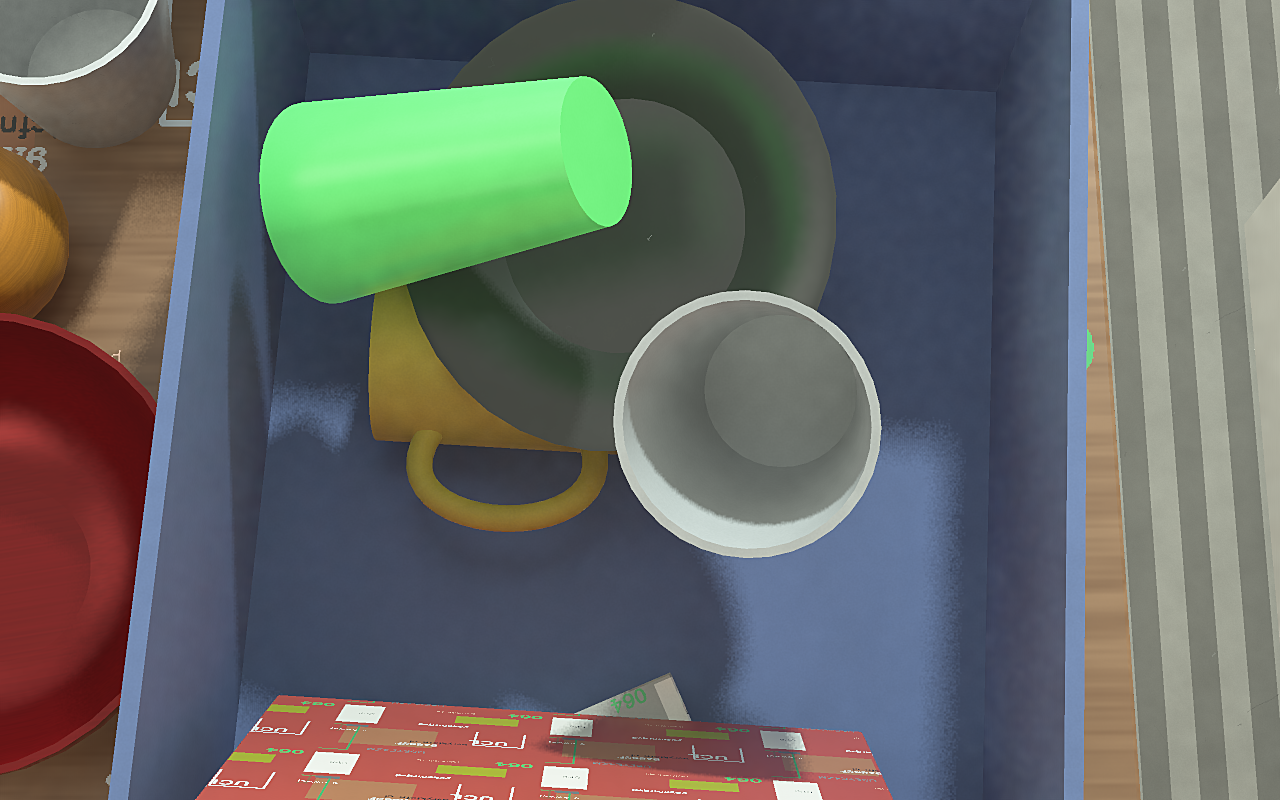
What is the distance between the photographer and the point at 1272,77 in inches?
71.55

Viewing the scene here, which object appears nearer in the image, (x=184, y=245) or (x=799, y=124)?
(x=184, y=245)

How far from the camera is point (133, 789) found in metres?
0.692

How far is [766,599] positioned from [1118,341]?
3.121ft

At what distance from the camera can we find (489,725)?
798 millimetres

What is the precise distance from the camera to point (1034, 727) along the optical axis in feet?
2.448

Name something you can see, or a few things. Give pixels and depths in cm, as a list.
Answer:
- cup (747, 424): 78.1 cm

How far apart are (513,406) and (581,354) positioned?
0.031 metres

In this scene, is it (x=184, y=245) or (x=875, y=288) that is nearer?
(x=184, y=245)

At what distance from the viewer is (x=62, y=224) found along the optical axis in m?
0.872

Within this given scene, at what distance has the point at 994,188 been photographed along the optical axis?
0.918 metres

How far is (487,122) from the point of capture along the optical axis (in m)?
0.740

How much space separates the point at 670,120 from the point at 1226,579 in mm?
1026

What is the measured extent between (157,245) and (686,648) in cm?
27.3

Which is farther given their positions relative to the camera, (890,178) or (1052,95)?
(890,178)

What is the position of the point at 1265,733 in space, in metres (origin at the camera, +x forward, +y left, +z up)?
(1.673, -0.471, -0.251)

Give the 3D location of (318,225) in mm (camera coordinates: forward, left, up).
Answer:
(762, 110, 60)

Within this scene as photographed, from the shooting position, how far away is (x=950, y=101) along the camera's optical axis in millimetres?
929
